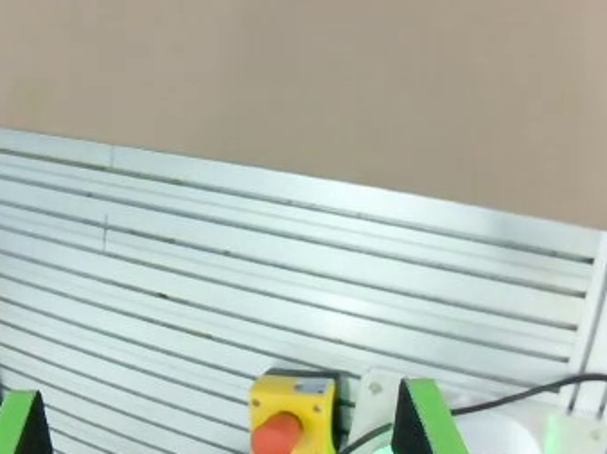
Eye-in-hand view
Could you estimate how far pixel 81,397 is from the camera?
28.2 in
Could you estimate how far pixel 153,101 is from the camera?
18.5 in
Could you estimate how far pixel 79,259 is from the camera?
26.8 in
Could you estimate how far pixel 485,20 is from the camera?
15.5 in
Could you estimate how far pixel 297,253 is from the camera?
23.8 in
Could you estimate how far pixel 248,388 is from the camera?
25.4 in
How far away from the viewer does pixel 67,200 sit?
26.5 in
